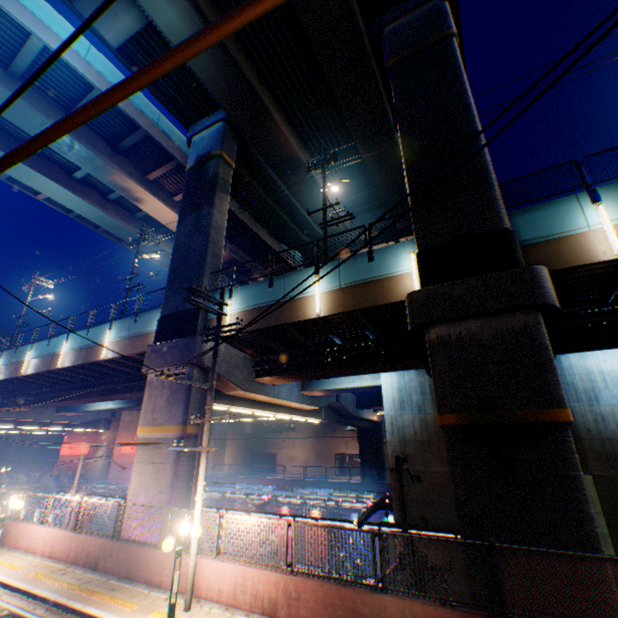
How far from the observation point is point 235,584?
908cm

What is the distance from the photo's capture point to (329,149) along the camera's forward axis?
83.9ft

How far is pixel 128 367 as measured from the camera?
22.5 metres

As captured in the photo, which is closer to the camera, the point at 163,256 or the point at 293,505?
the point at 293,505

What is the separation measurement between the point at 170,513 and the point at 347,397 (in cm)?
2106

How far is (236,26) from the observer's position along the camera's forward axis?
2.46 feet

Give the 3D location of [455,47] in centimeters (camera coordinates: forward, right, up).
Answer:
(1465, 660, 1175)

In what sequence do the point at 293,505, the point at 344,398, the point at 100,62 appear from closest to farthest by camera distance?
1. the point at 100,62
2. the point at 344,398
3. the point at 293,505

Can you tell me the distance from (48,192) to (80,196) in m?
2.20

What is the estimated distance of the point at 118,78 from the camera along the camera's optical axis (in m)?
21.2

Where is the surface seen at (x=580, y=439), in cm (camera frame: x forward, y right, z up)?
(1502, 1276, -616)

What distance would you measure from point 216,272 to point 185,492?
10.7 meters

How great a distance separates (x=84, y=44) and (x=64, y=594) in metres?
27.3

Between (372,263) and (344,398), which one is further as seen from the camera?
(344,398)

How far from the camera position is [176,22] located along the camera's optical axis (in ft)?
54.7

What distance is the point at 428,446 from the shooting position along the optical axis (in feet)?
58.5

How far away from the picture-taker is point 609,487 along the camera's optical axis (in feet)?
46.0

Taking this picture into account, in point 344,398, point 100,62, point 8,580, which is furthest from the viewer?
point 344,398

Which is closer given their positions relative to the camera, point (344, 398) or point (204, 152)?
point (204, 152)

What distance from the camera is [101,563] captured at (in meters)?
11.6

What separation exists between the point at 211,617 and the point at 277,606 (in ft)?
5.91

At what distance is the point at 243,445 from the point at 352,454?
72.0 feet

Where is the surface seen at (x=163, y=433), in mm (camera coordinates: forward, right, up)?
(14621, -6660, -5709)
